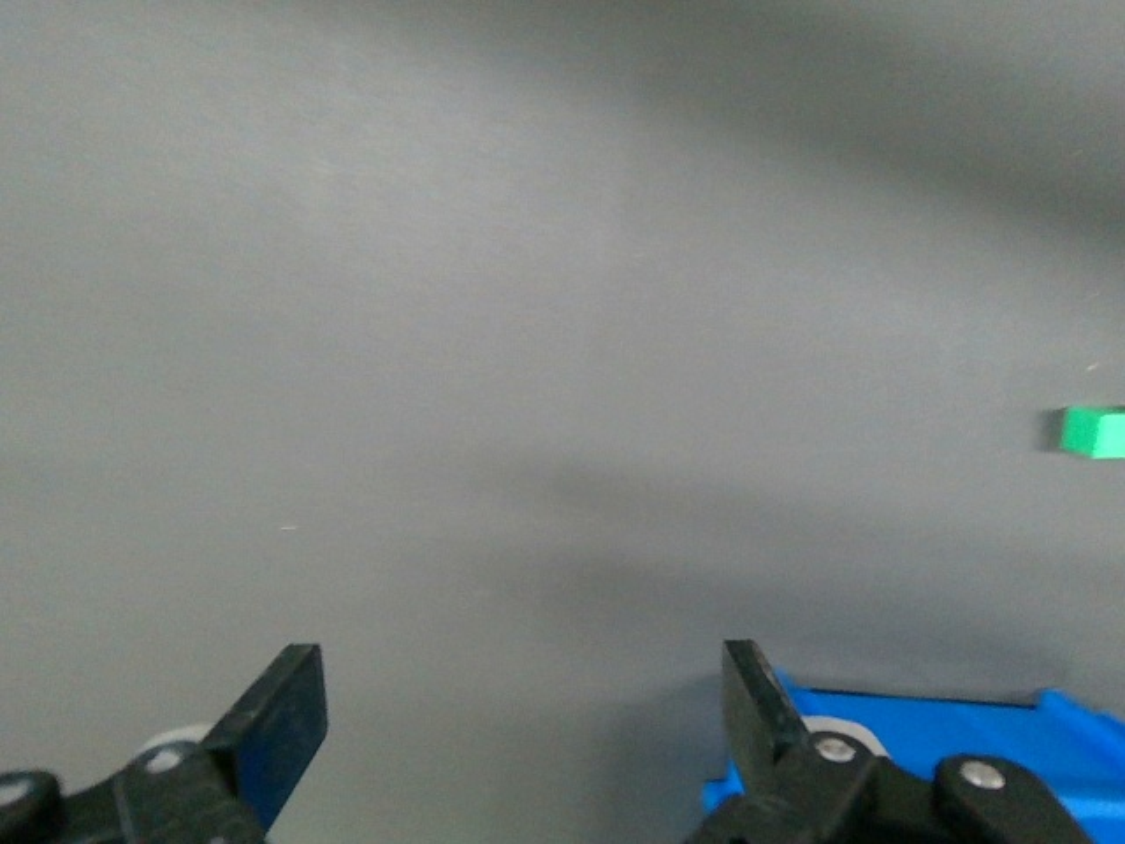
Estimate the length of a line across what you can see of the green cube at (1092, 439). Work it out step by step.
Real size ≈ 4.1 cm
Opposite edges: (1092, 408), (1092, 458)
Apparent size = 458 - 408 = 50 px
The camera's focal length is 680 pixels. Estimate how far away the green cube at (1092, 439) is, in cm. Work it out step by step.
Distance = focal length · real size / apparent size = 680 · 4.1 / 50 = 55.8 cm
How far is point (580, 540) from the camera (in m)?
0.553
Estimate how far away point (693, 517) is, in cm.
55.8
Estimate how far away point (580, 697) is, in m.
0.578
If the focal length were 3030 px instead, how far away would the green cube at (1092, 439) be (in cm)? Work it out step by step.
Distance = focal length · real size / apparent size = 3030 · 4.1 / 50 = 248.5 cm
